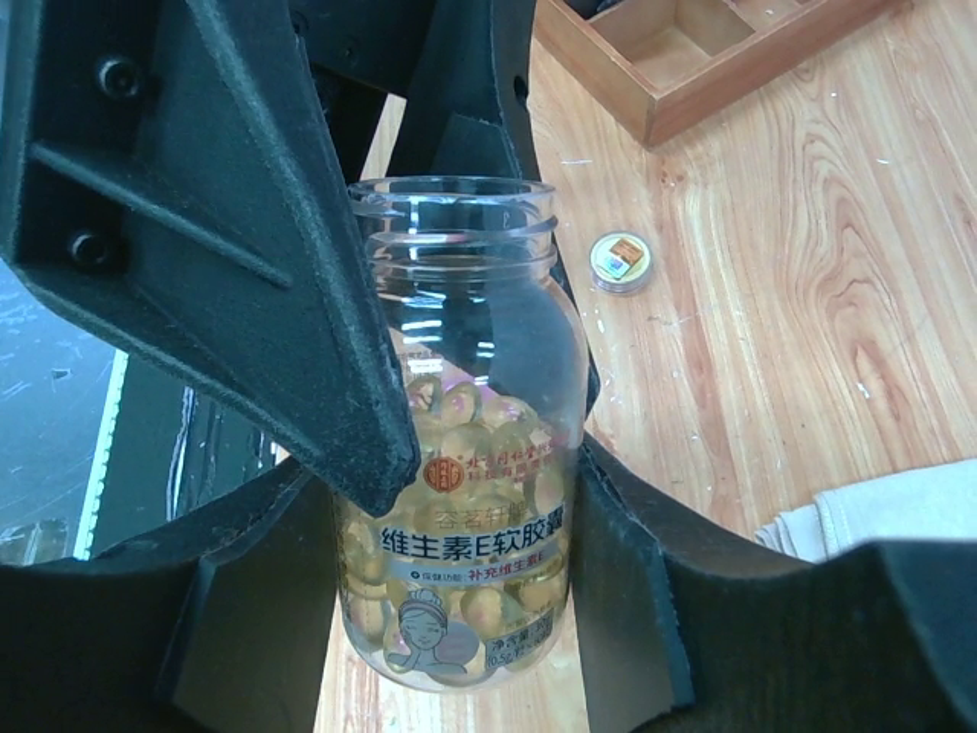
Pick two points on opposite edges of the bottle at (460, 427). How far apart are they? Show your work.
Physical size ≈ 8.7 cm
Edges: (447, 688), (474, 178)
Apparent size = √((474 - 447)² + (688 - 178)²) = 511 px
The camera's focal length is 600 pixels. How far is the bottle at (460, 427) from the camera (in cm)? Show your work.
Distance from the camera = focal length · physical size / apparent size = 600 · 8.7 / 511 = 10.2 cm
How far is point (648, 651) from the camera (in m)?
0.070
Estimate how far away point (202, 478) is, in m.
0.375
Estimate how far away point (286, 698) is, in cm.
9.5
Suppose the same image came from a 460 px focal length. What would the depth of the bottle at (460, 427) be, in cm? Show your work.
Distance from the camera = focal length · physical size / apparent size = 460 · 8.7 / 511 = 7.8 cm
